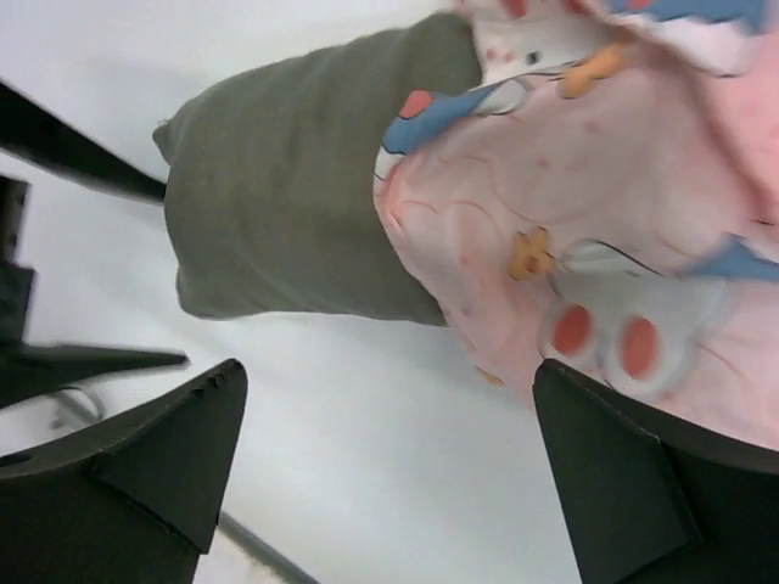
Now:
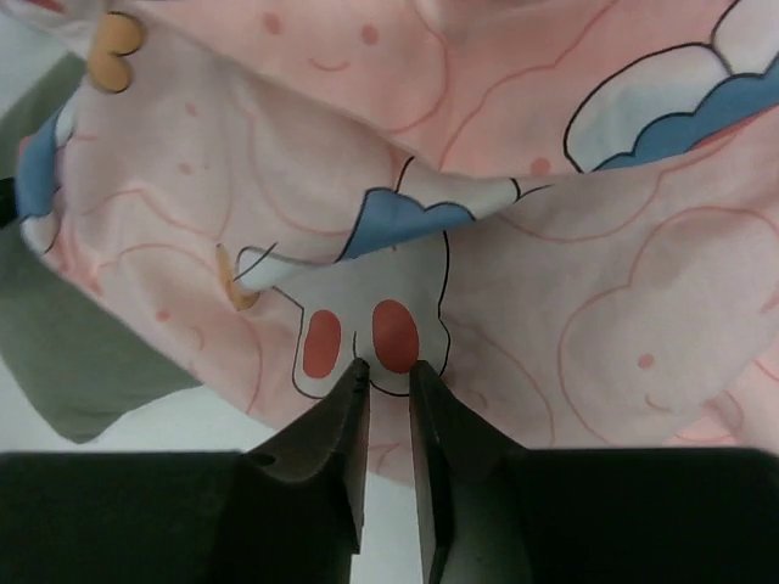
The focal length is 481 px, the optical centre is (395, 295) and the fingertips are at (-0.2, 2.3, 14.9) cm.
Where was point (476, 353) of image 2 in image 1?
[714, 381]
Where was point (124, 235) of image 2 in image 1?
[461, 189]
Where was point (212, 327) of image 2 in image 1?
[491, 284]
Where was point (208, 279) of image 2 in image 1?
[498, 247]
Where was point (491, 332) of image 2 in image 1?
[741, 368]
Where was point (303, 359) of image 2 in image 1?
[553, 335]
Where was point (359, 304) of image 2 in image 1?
[615, 312]
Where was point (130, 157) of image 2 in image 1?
[510, 138]
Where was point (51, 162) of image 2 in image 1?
[452, 121]
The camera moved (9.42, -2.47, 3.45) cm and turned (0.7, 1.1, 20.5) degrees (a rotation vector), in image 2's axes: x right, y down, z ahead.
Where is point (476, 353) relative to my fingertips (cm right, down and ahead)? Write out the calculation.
Same point in image 1: (714, 381)
Lens distortion: small
With the camera's turn undone = (714, 381) rotated by (-0.7, -1.1, -20.5) degrees = (712, 272)
Disparity in x = 712 − 476 = 236 px
Pixels from centre = 712 − 395 = 317 px
Depth = (focal length × move right − pixels from centre × move ahead) ÷ disparity = (481 × 9.42 − 317 × 3.45) ÷ 236 = (4531.02 − 1093.65) ÷ 236 = 3437.37 ÷ 236 = 14.6 cm
Right of the camera = (x − centre x) × depth ÷ focal length = (476 − 395) × 14.6 ÷ 481 = 2.5 cm
Down from the camera = (y − centre y) × depth ÷ focal length = (353 − 295) × 14.6 ÷ 481 = 1.8 cm
From the fingertips = (right, down, depth) − fingertips = (2.5, 1.8, 14.6) − (-0.2, 2.3, 14.9) = (2.7, -0.5, -0.3) cm
Between the fingers? maybe
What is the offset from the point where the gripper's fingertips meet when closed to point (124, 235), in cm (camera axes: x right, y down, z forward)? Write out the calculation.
Same point in image 1: (461, 189)
Lens distortion: small
With the camera's turn undone = (461, 189) rotated by (-0.7, -1.1, -20.5) degrees = (412, 181)
Disparity in x = 412 − 124 = 288 px
Pixels from centre = 412 − 395 = 17 px
Depth = (focal length × move right − pixels from centre × move ahead) ÷ disparity = (481 × 9.42 − 17 × 3.45) ÷ 288 = (4531.02 − 58.65) ÷ 288 = 4472.37 ÷ 288 = 15.5 cm
Right of the camera = (x − centre x) × depth ÷ focal length = (124 − 395) × 15.5 ÷ 481 = -8.7 cm
Down from the camera = (y − centre y) × depth ÷ focal length = (235 − 295) × 15.5 ÷ 481 = -1.9 cm
From the fingertips = (right, down, depth) − fingertips = (-8.7, -1.9, 15.5) − (-0.2, 2.3, 14.9) = (-8.5, -4.2, 0.6) cm
Between the fingers? no
